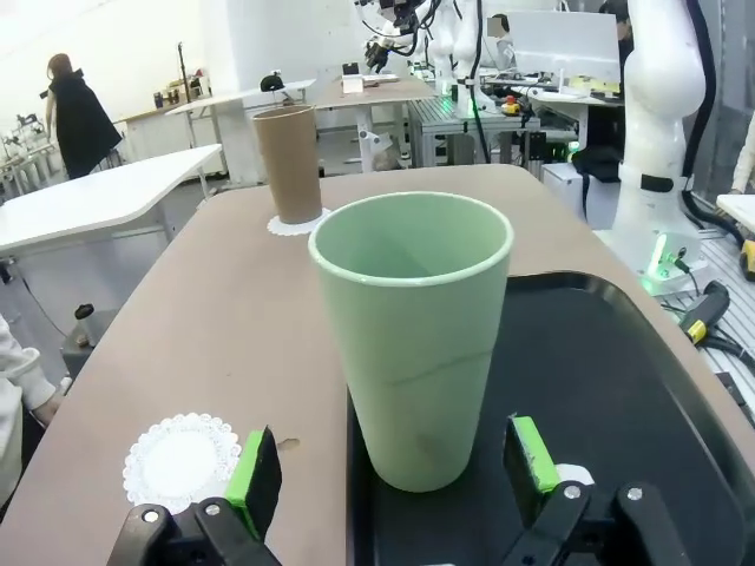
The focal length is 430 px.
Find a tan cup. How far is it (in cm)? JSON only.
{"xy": [287, 132], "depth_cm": 51.1}
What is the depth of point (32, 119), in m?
3.484
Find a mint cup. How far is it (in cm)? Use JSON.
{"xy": [413, 264], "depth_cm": 22.5}
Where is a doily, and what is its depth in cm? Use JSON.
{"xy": [182, 462], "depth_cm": 26.8}
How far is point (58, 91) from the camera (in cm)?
249.8
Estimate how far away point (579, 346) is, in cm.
32.7
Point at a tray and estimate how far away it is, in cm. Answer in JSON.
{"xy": [578, 366], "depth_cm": 30.9}
